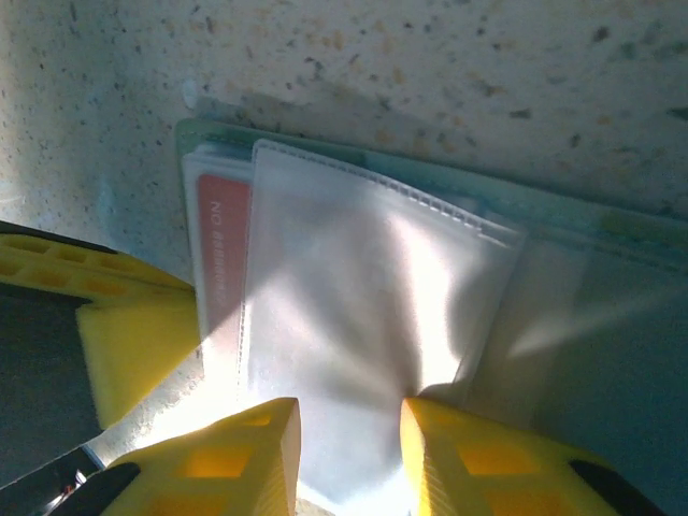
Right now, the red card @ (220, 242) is 6 cm from the gripper tips.
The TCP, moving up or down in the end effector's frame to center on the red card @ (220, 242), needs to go 3 cm up.
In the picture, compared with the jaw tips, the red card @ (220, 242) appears higher.
